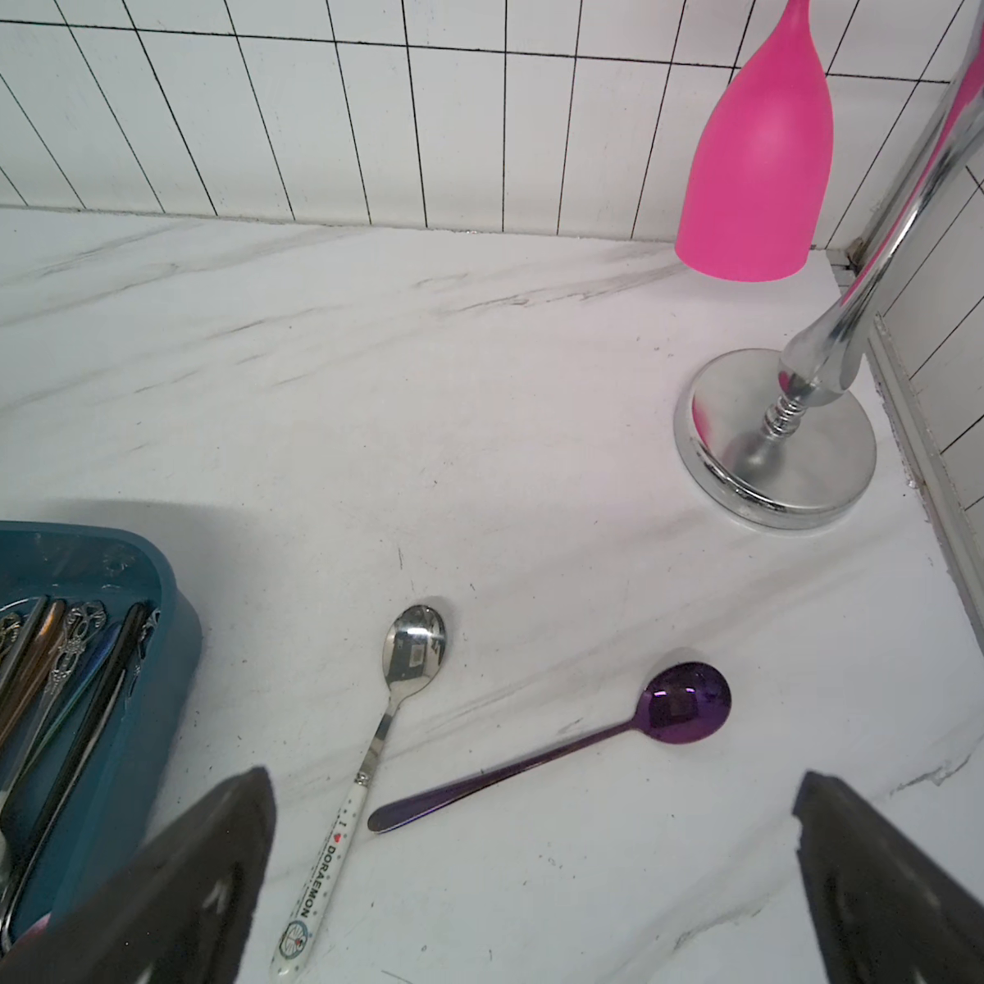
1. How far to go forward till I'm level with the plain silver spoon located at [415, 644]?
Close to 186 millimeters.
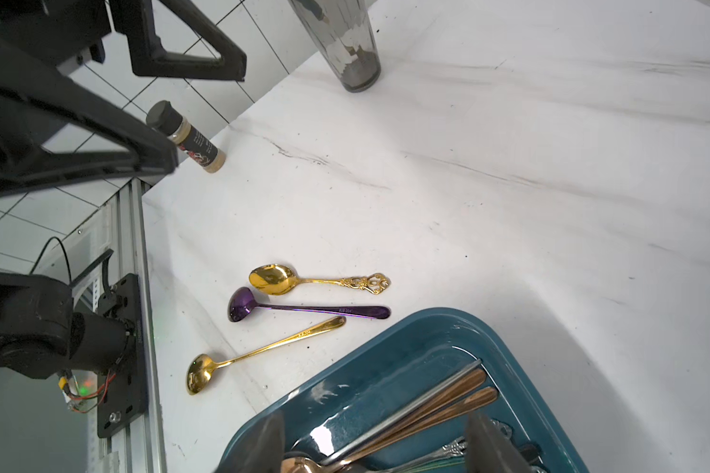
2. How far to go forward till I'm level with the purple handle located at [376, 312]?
Close to 194 millimeters.
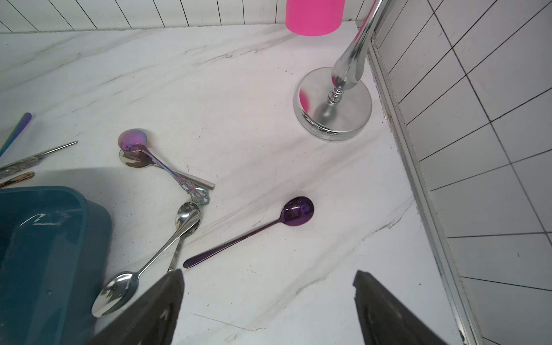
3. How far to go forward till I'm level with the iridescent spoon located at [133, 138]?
Close to 257 millimeters.
